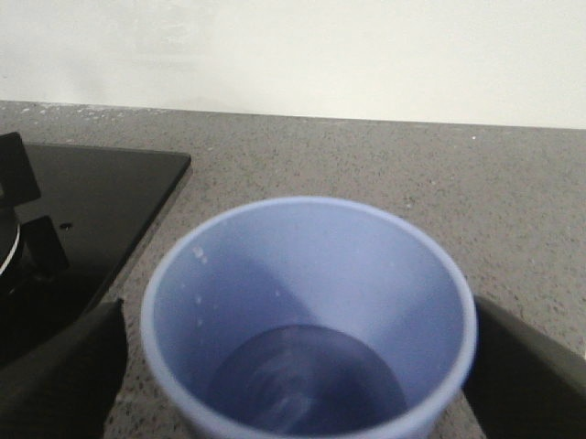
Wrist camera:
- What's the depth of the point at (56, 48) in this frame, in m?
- Approx. 0.451 meters
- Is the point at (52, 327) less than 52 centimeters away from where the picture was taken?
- Yes
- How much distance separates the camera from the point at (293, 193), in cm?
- Approx. 34.6 centimeters
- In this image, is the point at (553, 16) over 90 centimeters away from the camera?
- No
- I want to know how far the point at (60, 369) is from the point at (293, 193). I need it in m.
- Approx. 0.275 meters
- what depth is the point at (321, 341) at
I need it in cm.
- Approx. 16.4 centimeters
